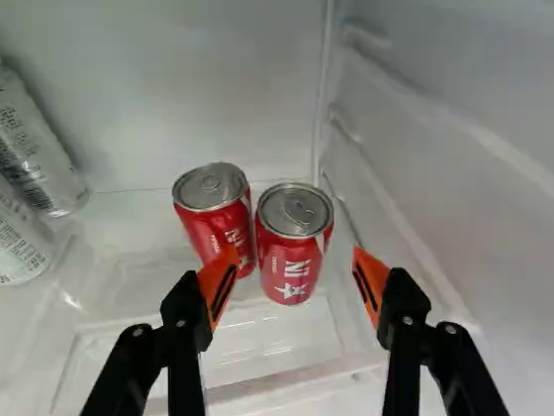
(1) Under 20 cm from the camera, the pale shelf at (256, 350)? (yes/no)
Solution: no
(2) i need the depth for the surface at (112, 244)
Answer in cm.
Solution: 38.2 cm
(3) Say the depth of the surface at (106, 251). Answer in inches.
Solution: 15.1 in
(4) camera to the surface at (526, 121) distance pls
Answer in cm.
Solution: 9.4 cm
